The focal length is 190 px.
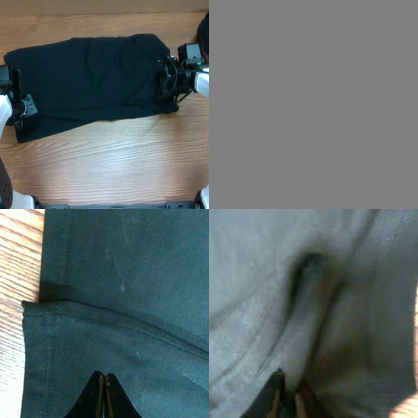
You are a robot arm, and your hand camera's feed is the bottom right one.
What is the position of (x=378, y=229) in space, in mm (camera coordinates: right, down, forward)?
(37, -49, 116)

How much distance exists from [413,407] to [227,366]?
0.441 feet

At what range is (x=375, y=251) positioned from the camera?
4.65 inches

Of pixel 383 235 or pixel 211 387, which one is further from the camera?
pixel 211 387

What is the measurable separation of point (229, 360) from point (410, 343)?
129mm

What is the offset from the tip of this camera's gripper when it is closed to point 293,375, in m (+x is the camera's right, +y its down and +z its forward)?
(0.000, 0.009, 0.039)

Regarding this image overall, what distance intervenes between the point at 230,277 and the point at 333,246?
0.075 meters

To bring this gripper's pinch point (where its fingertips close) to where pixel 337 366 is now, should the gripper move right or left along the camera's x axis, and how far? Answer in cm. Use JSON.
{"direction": "right", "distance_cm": 3.0}

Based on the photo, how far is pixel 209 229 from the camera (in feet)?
0.416

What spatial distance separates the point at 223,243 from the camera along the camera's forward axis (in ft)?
0.419

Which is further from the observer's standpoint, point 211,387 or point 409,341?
point 211,387

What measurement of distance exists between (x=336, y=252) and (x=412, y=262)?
0.043 metres

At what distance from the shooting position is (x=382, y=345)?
12.4cm

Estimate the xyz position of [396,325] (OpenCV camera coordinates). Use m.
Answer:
(0.049, 0.007, 0.122)

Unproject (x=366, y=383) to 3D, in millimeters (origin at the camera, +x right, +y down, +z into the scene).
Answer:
(34, 45, 128)

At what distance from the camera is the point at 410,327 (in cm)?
12.1

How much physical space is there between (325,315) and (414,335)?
53mm

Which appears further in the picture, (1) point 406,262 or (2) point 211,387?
(2) point 211,387

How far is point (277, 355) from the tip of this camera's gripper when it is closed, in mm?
43

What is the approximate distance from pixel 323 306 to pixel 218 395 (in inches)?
4.69

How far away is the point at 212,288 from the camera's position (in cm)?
13.5

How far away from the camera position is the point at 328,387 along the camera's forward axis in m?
0.133

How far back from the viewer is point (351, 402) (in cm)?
13.2

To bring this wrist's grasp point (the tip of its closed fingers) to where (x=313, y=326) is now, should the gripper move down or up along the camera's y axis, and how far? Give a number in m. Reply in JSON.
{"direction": "up", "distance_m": 0.026}

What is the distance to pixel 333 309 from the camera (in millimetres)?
126
